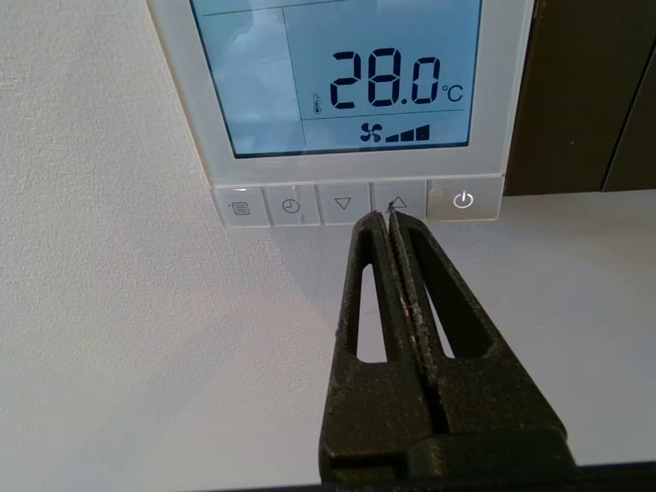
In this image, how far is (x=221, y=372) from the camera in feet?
0.707

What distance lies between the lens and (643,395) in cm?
20.5

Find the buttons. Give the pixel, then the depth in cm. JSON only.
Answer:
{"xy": [292, 206], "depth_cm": 12.9}

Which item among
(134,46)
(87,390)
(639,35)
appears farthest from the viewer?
(87,390)

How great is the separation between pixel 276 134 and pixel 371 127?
0.98 inches

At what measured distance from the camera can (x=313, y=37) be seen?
3.92 inches

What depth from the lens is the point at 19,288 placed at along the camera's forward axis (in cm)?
18.6

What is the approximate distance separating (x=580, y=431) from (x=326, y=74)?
0.760ft

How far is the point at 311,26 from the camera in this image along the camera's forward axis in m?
0.098

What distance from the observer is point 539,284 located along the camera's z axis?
164mm

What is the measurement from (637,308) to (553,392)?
6.1 cm

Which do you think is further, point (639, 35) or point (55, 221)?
point (55, 221)

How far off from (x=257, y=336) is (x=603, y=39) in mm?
159

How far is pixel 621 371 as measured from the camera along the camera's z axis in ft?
0.635

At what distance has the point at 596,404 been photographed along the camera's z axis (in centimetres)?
21.2

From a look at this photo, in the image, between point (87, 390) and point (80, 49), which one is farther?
point (87, 390)

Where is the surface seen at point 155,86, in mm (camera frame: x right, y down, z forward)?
(-50, -46, 127)

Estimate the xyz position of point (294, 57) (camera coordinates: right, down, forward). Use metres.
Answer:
(-0.008, -0.044, 0.103)
